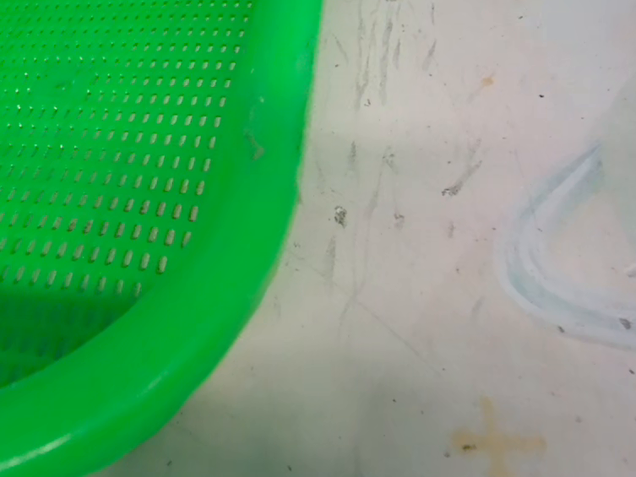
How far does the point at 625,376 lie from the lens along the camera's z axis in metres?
0.190

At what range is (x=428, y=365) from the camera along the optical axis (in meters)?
0.190

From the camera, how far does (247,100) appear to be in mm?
114

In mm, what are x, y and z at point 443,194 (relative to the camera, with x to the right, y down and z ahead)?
(44, -16, 226)

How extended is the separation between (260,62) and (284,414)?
0.103 metres

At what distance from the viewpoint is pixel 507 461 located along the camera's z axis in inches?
6.90

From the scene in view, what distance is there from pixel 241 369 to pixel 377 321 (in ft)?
0.153

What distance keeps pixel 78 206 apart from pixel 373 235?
0.117m

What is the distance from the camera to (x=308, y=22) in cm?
13.0

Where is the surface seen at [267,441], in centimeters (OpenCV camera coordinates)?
(-1.7, 5.6, 17.4)

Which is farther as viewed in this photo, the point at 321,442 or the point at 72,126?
the point at 72,126

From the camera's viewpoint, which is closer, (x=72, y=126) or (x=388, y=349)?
(x=388, y=349)

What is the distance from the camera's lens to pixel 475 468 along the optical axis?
0.174m

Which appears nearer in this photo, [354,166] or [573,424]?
[573,424]

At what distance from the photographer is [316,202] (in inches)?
8.81

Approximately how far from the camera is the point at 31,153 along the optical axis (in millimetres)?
234

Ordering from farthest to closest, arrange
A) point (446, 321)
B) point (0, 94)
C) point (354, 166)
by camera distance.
point (0, 94)
point (354, 166)
point (446, 321)

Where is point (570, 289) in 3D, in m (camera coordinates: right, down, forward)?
(0.078, 0.014, 0.205)

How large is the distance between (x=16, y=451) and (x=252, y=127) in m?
0.065

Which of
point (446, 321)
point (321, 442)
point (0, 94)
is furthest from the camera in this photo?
point (0, 94)

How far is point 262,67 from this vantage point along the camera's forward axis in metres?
0.119

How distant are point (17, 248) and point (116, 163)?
0.169 feet

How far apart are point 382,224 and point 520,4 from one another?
0.142 m
